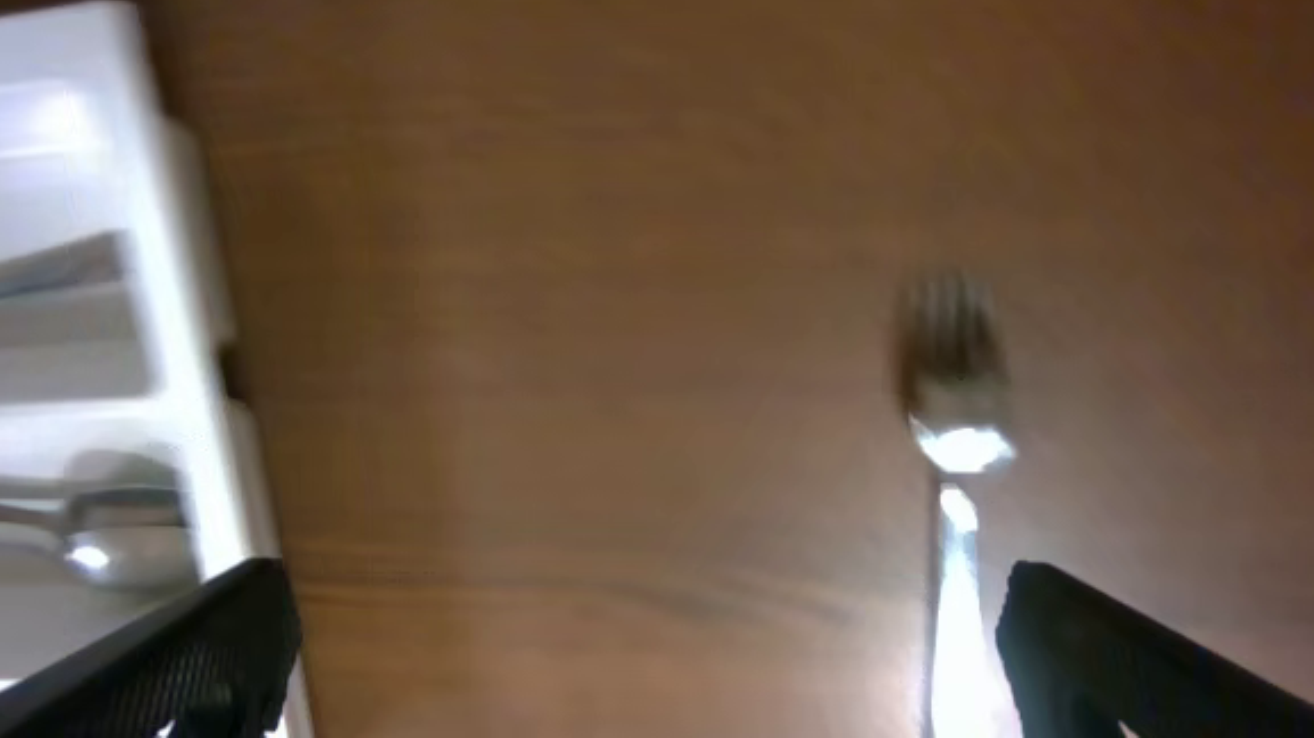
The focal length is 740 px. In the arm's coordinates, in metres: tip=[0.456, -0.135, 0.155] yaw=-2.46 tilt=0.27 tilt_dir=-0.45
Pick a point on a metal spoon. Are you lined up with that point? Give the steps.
Metal spoon: at (117, 529)
Going straight down, the gripper lands at: (699, 341)
Error right in the image ≈ -0.237 m
Error up in the image ≈ -0.086 m
Image right, in the arm's axes = (cos(yaw), sin(yaw)) = (cos(-2.46), sin(-2.46)) = (-0.777, -0.630)
Image up, in the arm's axes = (-sin(yaw), cos(yaw)) = (0.630, -0.777)
Move = error right × image right + error up × image up = -0.237 × (-0.777, -0.630) + (-0.086) × (0.630, -0.777) = (0.130, 0.216) m
Goal = tip + move = (0.456, -0.135) + (0.130, 0.216) = (0.586, 0.081) m
Distance to move = √(0.130² + 0.216²) = 0.252 m
Lined up (within 0.02 m)? 0.252 ≥ 0.02, so no
